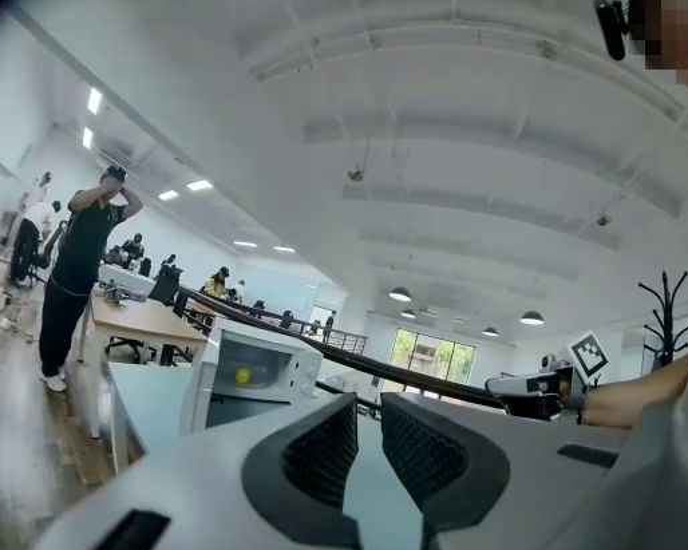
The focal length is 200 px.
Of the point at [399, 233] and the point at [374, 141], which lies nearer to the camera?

the point at [374, 141]

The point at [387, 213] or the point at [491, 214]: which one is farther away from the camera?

the point at [387, 213]

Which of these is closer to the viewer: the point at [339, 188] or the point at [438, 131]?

the point at [438, 131]

